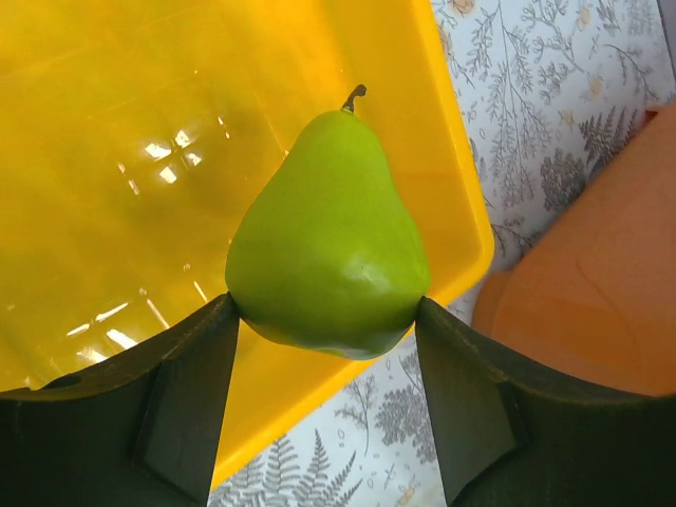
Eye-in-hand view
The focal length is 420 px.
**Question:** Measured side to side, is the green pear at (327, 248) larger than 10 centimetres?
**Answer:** No.

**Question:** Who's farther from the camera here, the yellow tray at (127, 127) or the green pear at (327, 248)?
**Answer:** The yellow tray.

